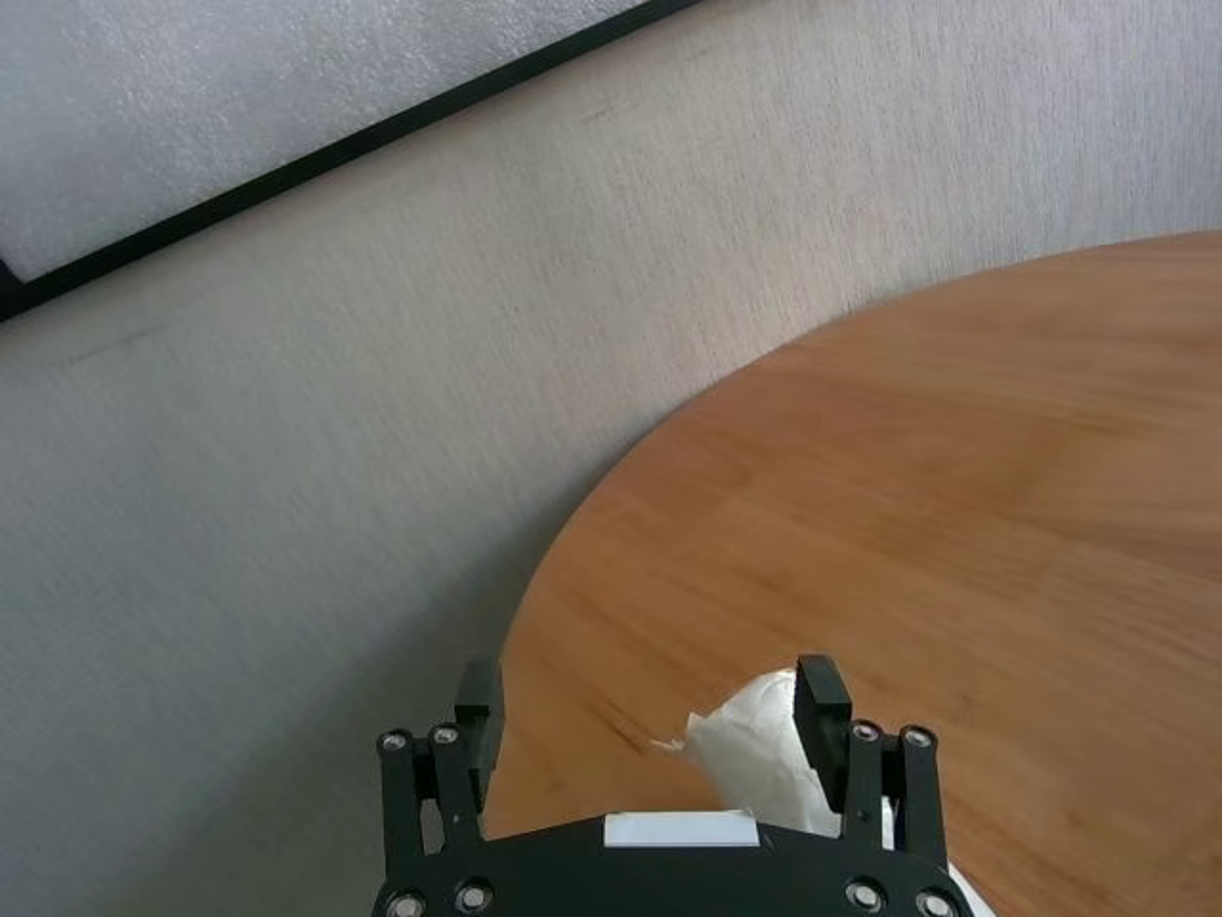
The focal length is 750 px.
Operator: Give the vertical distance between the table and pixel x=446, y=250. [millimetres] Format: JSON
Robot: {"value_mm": 171}
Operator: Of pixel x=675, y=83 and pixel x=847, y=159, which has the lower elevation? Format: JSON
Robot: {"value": "pixel x=847, y=159"}
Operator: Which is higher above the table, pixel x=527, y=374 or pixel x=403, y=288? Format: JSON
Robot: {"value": "pixel x=403, y=288"}
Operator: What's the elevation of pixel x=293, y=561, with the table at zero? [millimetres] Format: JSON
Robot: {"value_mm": 37}
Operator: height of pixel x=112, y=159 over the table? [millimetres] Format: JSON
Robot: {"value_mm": 285}
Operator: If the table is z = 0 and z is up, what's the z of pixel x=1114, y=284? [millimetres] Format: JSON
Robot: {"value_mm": 0}
